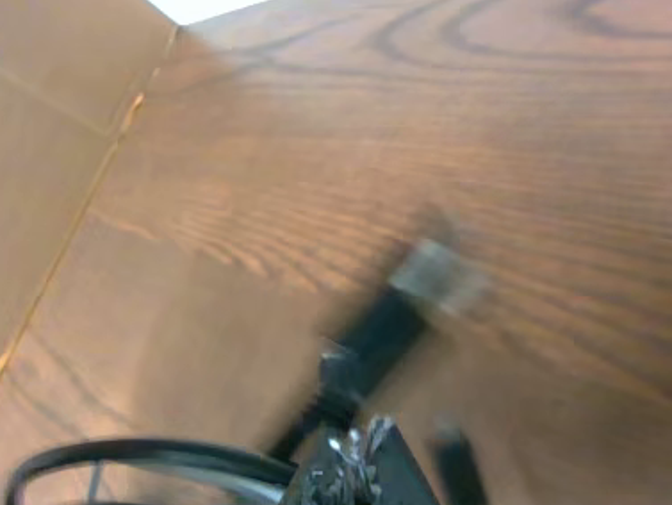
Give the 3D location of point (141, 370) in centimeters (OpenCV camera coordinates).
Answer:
(-20.3, 12.3, 60.1)

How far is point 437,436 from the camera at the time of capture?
0.342 meters

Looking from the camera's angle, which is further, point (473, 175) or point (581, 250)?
point (473, 175)

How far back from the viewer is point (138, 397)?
0.585m

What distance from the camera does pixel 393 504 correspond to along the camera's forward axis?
0.072 meters

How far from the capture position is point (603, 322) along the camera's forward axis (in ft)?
1.001

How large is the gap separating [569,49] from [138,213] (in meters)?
0.568

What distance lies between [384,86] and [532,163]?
0.188m

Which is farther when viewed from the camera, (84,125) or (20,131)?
(84,125)

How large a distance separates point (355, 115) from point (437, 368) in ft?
0.870

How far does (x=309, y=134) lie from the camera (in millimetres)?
573

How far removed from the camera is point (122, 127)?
3.061 feet

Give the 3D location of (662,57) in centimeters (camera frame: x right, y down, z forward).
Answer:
(19.6, -11.7, 34.8)

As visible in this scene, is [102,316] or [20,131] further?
[20,131]

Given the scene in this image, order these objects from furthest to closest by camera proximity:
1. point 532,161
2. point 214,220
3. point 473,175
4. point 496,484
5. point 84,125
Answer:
point 84,125 > point 214,220 > point 473,175 > point 532,161 > point 496,484

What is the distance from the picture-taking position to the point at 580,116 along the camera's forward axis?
369 mm

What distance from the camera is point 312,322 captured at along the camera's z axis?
0.456 meters

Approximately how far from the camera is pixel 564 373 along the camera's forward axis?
1.008 ft

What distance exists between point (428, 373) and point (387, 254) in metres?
0.104

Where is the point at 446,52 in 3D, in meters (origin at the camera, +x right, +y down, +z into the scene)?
(0.092, -0.165, 0.484)

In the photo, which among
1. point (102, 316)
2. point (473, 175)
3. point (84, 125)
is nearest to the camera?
point (473, 175)

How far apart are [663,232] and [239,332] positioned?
34.4cm

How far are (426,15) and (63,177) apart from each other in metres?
0.624
